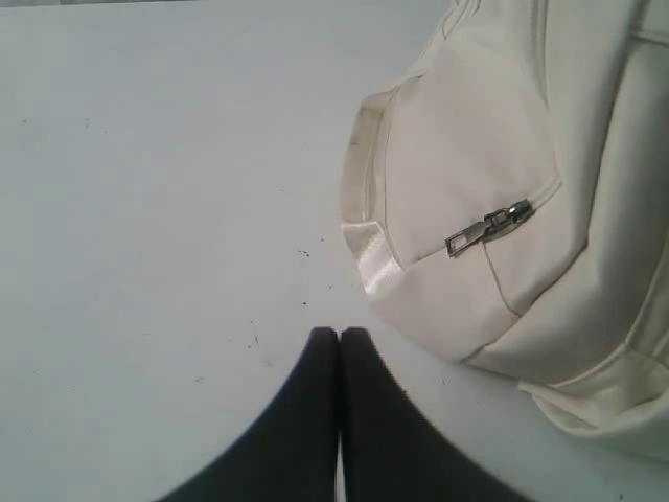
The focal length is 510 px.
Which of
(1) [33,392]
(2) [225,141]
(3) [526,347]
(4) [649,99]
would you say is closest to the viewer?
(4) [649,99]

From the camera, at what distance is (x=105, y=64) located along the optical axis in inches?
20.89

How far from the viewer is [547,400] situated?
0.774 ft

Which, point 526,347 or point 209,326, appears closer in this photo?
point 526,347

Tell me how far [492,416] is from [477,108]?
14.2 cm

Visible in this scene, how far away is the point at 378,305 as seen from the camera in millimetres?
285

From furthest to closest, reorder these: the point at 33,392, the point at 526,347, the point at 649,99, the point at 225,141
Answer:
1. the point at 225,141
2. the point at 33,392
3. the point at 526,347
4. the point at 649,99

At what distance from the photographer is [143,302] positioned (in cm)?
30.0

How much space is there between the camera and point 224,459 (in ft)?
0.22

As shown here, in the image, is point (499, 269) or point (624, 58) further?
point (499, 269)

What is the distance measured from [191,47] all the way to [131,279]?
33.1cm

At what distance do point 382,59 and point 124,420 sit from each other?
0.40 m

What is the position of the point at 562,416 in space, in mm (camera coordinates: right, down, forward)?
(101, 83, 230)

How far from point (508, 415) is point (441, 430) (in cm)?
3.2

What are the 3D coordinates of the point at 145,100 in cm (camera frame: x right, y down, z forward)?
(-17.1, -11.6, 47.4)

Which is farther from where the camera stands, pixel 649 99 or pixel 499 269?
pixel 499 269

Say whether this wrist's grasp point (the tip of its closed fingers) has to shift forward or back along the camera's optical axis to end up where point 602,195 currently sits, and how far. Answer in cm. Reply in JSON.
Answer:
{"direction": "forward", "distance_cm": 5.2}

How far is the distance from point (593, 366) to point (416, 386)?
0.275ft

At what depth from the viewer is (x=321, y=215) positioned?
0.35 metres

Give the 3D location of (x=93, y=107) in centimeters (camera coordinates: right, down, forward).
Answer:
(-21.6, -10.9, 46.8)

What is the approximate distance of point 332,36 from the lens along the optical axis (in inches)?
22.23

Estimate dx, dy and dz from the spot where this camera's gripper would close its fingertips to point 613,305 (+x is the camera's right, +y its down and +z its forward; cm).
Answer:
(9.5, -0.5, 6.1)

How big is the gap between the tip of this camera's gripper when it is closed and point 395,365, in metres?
0.15

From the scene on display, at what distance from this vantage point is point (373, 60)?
518 millimetres

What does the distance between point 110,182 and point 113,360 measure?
0.16m

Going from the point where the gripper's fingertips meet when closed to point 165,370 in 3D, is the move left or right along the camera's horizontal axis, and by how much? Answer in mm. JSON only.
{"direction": "left", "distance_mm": 88}

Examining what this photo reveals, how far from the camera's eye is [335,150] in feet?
1.32
